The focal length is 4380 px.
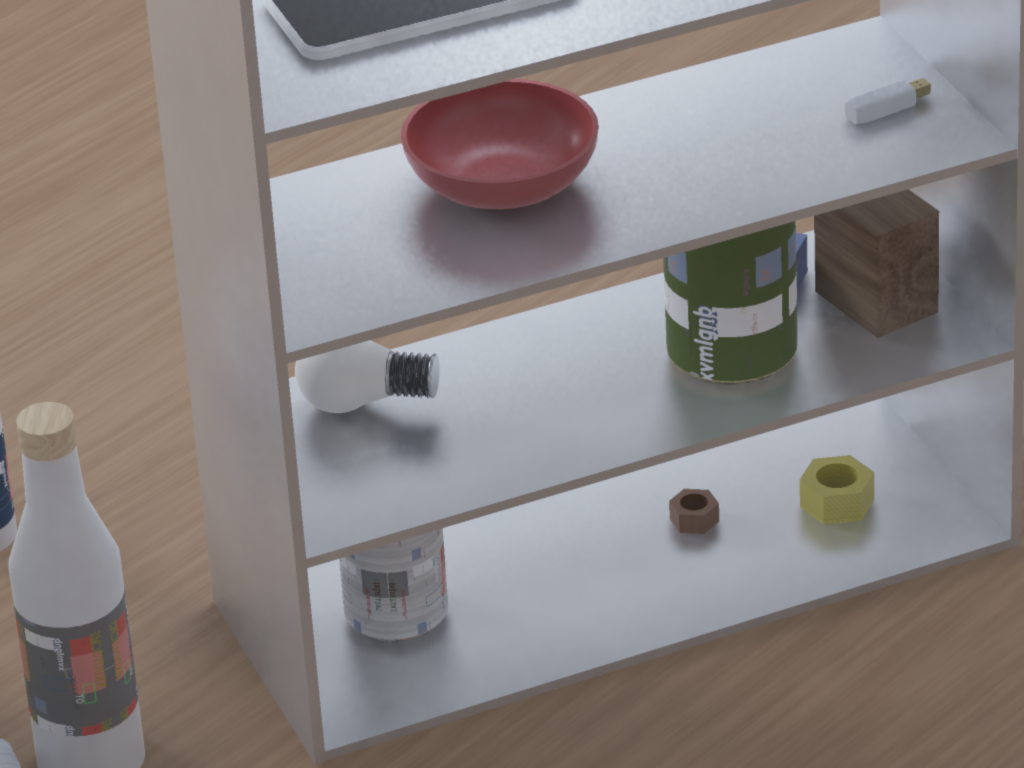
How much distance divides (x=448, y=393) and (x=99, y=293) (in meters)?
0.429

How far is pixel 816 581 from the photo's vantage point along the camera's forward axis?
251.6 cm

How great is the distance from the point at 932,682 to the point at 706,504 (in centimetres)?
19.7

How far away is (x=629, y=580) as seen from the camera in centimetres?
252.6

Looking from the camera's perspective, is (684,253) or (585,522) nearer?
(684,253)

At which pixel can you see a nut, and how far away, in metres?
(837, 489), 2.554 metres

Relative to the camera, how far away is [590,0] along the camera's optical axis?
2278mm

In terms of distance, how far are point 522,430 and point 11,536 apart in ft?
1.161

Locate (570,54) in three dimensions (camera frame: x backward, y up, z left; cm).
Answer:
(-223.5, 16.8, -3.0)

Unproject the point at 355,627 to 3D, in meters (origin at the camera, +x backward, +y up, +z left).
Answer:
(-2.490, -0.139, 0.089)

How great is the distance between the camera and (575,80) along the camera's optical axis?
9.849 ft

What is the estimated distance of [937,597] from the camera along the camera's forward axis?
2.509 metres

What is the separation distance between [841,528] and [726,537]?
0.067 metres

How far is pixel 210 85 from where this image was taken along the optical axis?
223.3 centimetres

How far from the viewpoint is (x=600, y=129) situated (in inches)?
95.53

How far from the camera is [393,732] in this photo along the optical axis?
7.959ft

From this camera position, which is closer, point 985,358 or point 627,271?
point 985,358

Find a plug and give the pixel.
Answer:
(885, 100)

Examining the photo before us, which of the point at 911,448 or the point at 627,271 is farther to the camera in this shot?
the point at 627,271
